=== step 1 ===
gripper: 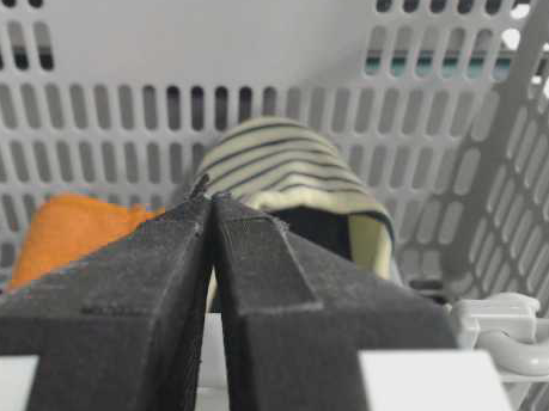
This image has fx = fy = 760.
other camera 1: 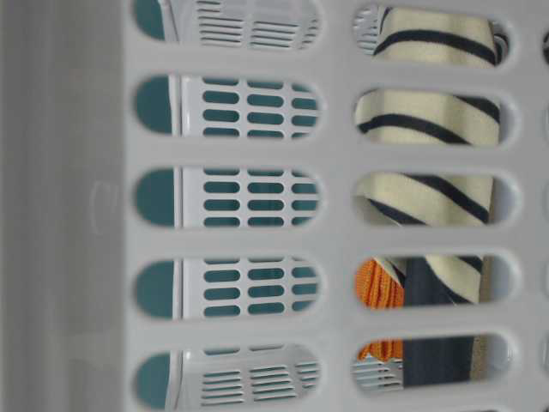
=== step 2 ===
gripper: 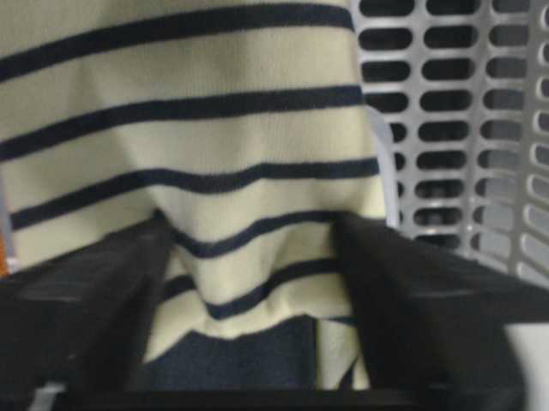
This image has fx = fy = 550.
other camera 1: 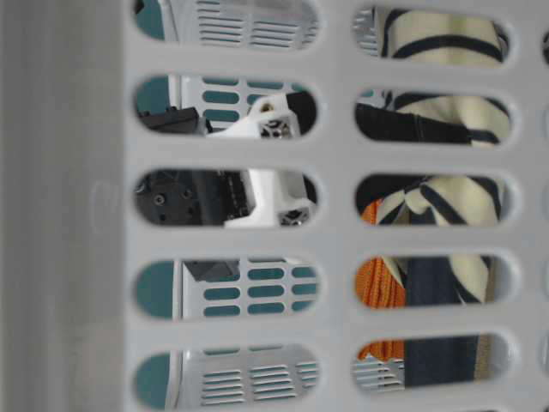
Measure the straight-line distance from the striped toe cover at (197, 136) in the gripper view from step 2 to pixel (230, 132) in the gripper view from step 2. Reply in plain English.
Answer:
The direct distance between the striped toe cover at (197, 136) in the gripper view from step 2 and pixel (230, 132) in the gripper view from step 2 works out to 0.4 inches.
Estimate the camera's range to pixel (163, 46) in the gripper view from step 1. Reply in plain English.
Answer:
Relative to the camera, pixel (163, 46) in the gripper view from step 1 sits at a depth of 15.7 inches.
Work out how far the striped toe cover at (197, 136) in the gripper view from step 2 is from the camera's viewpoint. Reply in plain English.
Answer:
In camera coordinates, the striped toe cover at (197, 136) in the gripper view from step 2 has a depth of 5.4 inches.
